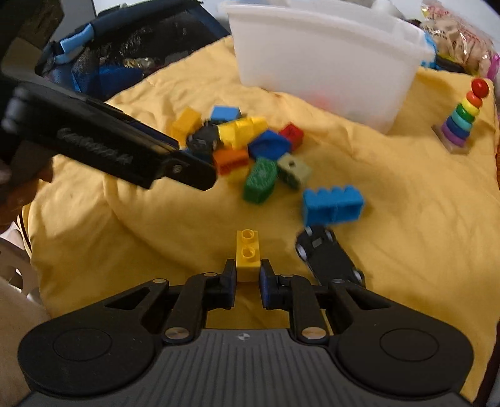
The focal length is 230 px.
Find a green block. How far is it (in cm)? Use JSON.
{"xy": [259, 185], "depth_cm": 17.9}
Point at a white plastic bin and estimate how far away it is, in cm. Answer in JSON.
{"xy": [351, 59], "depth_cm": 18.3}
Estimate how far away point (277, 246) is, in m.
0.170
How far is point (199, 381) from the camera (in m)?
0.040
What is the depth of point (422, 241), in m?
0.162
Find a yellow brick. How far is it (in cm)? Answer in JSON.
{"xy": [247, 239], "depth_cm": 12.9}
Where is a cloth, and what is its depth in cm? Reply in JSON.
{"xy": [424, 242], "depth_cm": 16.1}
